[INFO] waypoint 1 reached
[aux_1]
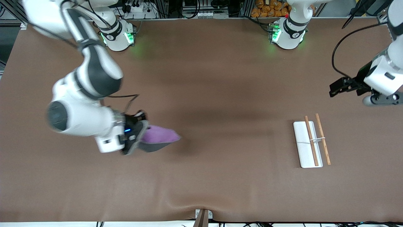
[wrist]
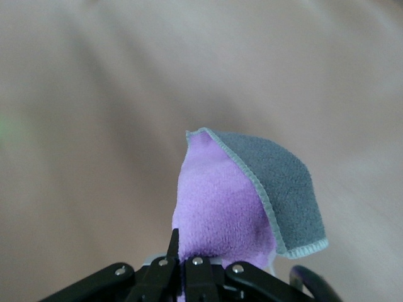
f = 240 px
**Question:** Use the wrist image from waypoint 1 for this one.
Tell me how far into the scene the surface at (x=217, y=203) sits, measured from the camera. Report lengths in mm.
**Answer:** around 137mm

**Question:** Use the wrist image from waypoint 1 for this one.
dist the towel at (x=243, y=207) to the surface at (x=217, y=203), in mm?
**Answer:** around 14mm

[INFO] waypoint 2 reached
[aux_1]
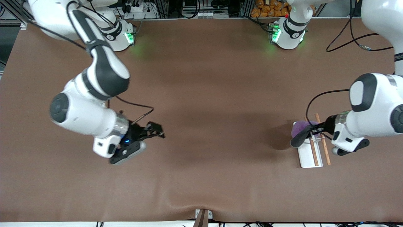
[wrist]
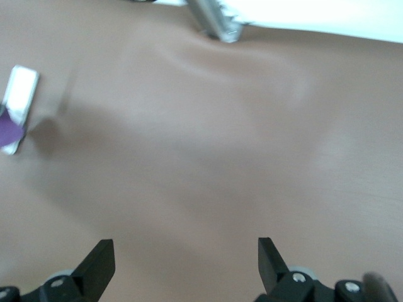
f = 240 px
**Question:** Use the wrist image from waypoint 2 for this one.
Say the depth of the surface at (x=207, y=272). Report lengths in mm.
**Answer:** around 444mm

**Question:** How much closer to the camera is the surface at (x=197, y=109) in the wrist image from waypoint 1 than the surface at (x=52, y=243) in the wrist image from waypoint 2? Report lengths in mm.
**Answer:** 148mm

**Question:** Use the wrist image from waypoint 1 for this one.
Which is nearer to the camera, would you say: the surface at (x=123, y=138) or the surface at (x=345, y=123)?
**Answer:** the surface at (x=345, y=123)

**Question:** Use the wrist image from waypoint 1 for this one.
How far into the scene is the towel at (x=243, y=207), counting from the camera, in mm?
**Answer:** around 138mm

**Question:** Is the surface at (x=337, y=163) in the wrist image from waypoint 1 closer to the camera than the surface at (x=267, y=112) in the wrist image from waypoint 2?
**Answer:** yep

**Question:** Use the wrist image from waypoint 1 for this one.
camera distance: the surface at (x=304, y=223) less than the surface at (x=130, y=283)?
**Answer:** nope

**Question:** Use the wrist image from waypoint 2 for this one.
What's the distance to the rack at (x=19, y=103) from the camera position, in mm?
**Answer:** around 687mm

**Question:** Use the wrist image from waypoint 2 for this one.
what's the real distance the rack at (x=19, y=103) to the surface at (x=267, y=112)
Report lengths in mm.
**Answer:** around 688mm

